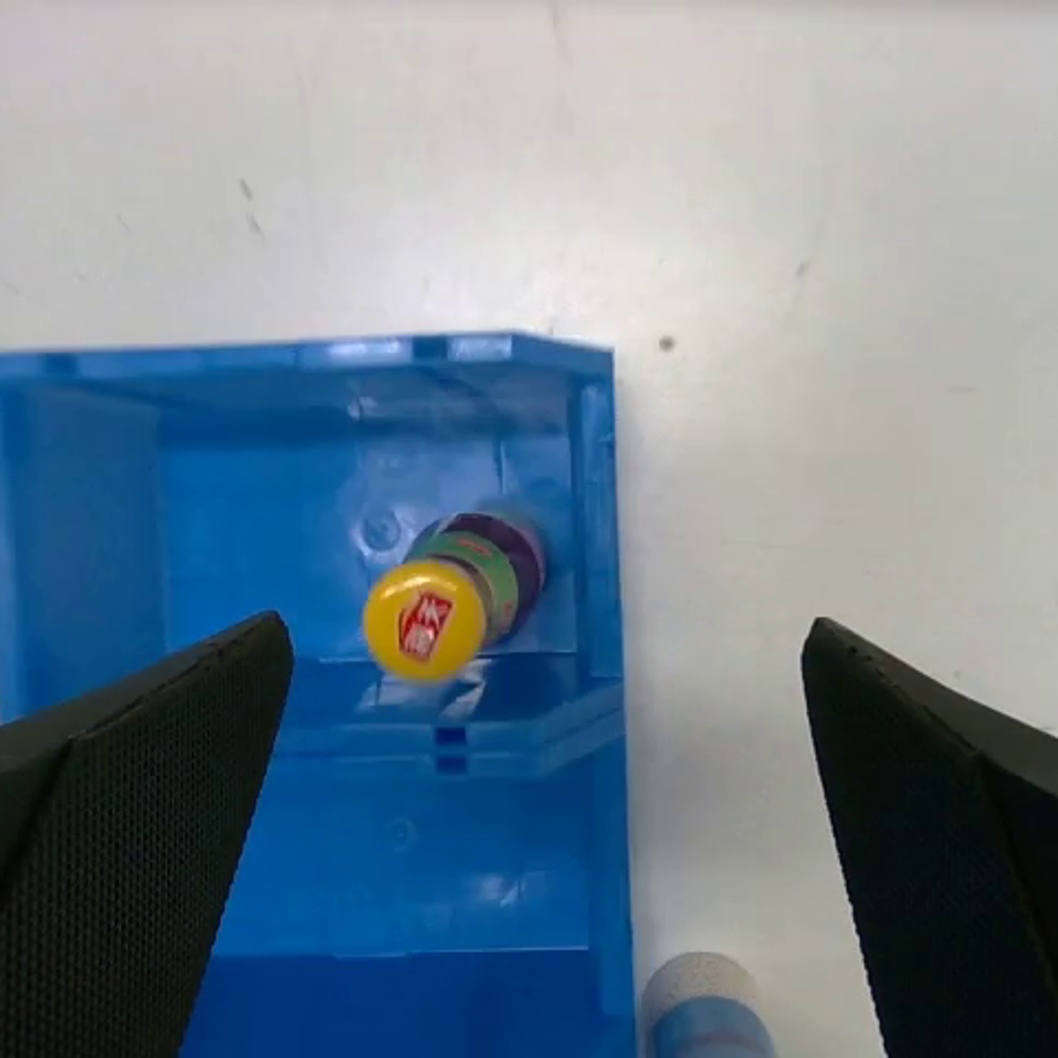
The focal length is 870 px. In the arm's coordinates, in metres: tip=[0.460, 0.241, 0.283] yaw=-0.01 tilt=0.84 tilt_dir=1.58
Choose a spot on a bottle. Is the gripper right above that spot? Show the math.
Bottle: pixel (470, 578)
Spot straight below the gripper: (581, 556)
Error right in the picture ≈ -0.027 m
Error up in the picture ≈ 0.002 m
Picture right, in the arm's axes = (cos(yaw), sin(yaw)) = (cos(-0.01), sin(-0.01)) = (1.000, -0.010)
Picture up, in the arm's axes = (-sin(yaw), cos(yaw)) = (0.010, 1.000)
Move = error right × picture right + error up × picture up = -0.027 × (1.000, -0.010) + 0.002 × (0.010, 1.000) = (-0.027, 0.002) m
Goal = tip + move = (0.460, 0.241) + (-0.027, 0.002) = (0.433, 0.243) m
Distance to move = √((-0.027)² + 0.002²) = 0.027 m
Lined up (within 0.02 m)? 0.027 ≥ 0.02, so no
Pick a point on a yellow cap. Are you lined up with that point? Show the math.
Yellow cap: pixel (426, 616)
Spot straight below the gripper: (581, 556)
Error right in the picture ≈ -0.038 m
Error up in the picture ≈ -0.007 m
Picture right, in the arm's axes = (cos(yaw), sin(yaw)) = (cos(-0.01), sin(-0.01)) = (1.000, -0.010)
Picture up, in the arm's axes = (-sin(yaw), cos(yaw)) = (0.010, 1.000)
Move = error right × picture right + error up × picture up = -0.038 × (1.000, -0.010) + (-0.007) × (0.010, 1.000) = (-0.038, -0.007) m
Goal = tip + move = (0.460, 0.241) + (-0.038, -0.007) = (0.422, 0.234) m
Distance to move = √((-0.038)² + (-0.007)²) = 0.039 m
Lined up (within 0.02 m)? 0.039 ≥ 0.02, so no
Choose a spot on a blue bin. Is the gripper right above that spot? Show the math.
Blue bin: pixel (430, 902)
Spot straight below the gripper: (581, 556)
Error right in the picture ≈ -0.077 m
Error up in the picture ≈ -0.180 m
Picture right, in the arm's axes = (cos(yaw), sin(yaw)) = (cos(-0.01), sin(-0.01)) = (1.000, -0.010)
Picture up, in the arm's axes = (-sin(yaw), cos(yaw)) = (0.010, 1.000)
Move = error right × picture right + error up × picture up = -0.077 × (1.000, -0.010) + (-0.180) × (0.010, 1.000) = (-0.079, -0.179) m
Goal = tip + move = (0.460, 0.241) + (-0.079, -0.179) = (0.381, 0.062) m
Distance to move = √((-0.079)² + (-0.179)²) = 0.196 m
Lined up (within 0.02 m)? 0.196 ≥ 0.02, so no
